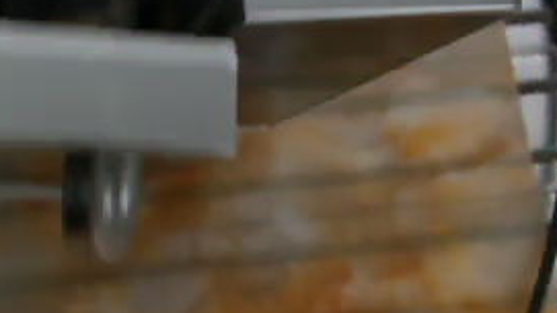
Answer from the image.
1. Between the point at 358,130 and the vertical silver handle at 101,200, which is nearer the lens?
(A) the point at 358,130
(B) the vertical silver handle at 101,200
B
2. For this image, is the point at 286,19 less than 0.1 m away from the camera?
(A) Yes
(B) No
B
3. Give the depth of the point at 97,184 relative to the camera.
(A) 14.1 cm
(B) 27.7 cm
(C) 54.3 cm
B
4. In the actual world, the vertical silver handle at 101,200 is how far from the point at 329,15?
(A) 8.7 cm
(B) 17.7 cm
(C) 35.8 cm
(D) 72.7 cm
A
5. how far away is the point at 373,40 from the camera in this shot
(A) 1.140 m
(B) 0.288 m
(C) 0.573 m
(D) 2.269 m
B
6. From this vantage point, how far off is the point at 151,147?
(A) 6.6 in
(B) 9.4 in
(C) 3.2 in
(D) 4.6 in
B
